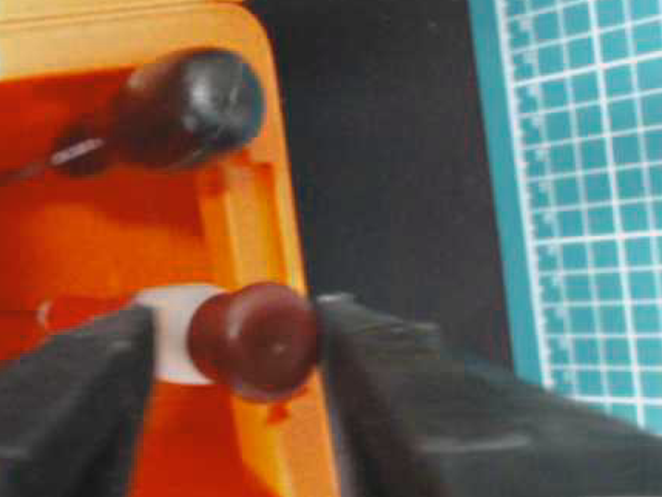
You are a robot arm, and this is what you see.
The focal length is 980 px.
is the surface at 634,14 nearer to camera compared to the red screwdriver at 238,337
Nope
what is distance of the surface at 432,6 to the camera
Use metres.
The camera is separated from the surface at 432,6 by 0.329 m.
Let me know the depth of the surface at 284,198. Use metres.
From where the picture was taken, the surface at 284,198 is about 0.186 m away.
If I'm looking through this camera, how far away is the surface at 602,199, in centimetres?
From where the picture was taken, the surface at 602,199 is about 29.9 cm away.
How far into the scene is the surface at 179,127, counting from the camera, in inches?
From where the picture was taken, the surface at 179,127 is about 6.0 in away.
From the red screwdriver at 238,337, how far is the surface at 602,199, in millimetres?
The distance of the red screwdriver at 238,337 from the surface at 602,199 is about 170 mm.
